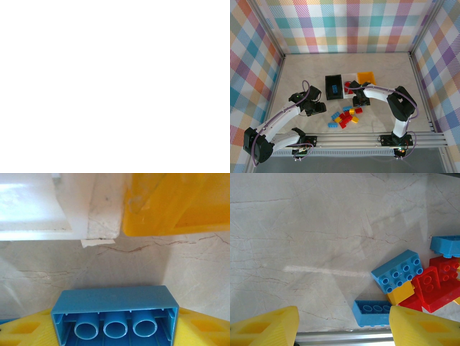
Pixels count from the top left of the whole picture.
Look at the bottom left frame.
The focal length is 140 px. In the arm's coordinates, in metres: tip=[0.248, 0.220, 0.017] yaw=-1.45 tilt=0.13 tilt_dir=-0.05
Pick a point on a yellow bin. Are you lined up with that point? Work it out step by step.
Yellow bin: at (172, 205)
Where the gripper would land: (115, 313)
Offset right in the picture ~ 0.014 m
Offset up in the picture ~ 0.065 m
Picture right, in the arm's axes = (cos(yaw), sin(yaw)) = (cos(-1.45), sin(-1.45)) = (0.121, -0.993)
Picture up, in the arm's axes = (-sin(yaw), cos(yaw)) = (0.993, 0.121)
Move = offset right * picture right + offset up * picture up = 0.014 * (0.121, -0.993) + 0.065 * (0.993, 0.121) = (0.066, -0.006) m
Target = tip + move = (0.248, 0.220) + (0.066, -0.006) = (0.314, 0.214) m
Distance to move = sqrt(0.066**2 + (-0.006)**2) = 0.066 m
Lined up (within 0.02 m)? 0.066 >= 0.02, so no
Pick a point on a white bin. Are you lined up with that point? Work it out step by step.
White bin: at (32, 209)
Where the gripper would land: (115, 313)
Offset right in the picture ~ -0.023 m
Offset up in the picture ~ 0.064 m
Picture right, in the arm's axes = (cos(yaw), sin(yaw)) = (cos(-1.45), sin(-1.45)) = (0.121, -0.993)
Picture up, in the arm's axes = (-sin(yaw), cos(yaw)) = (0.993, 0.121)
Move = offset right * picture right + offset up * picture up = -0.023 * (0.121, -0.993) + 0.064 * (0.993, 0.121) = (0.061, 0.031) m
Target = tip + move = (0.248, 0.220) + (0.061, 0.031) = (0.309, 0.251) m
Distance to move = sqrt(0.061**2 + 0.031**2) = 0.068 m
Lined up (within 0.02 m)? 0.068 >= 0.02, so no
